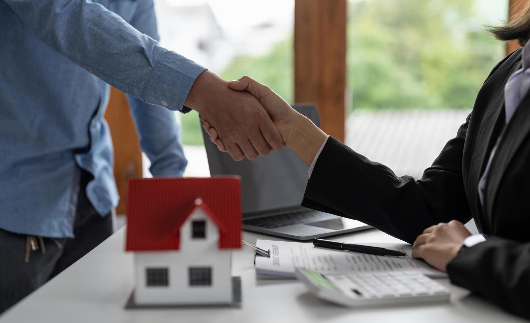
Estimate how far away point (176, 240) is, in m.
0.592
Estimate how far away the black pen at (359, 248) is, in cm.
83.4
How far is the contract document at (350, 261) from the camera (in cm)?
76.8
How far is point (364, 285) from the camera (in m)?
0.619
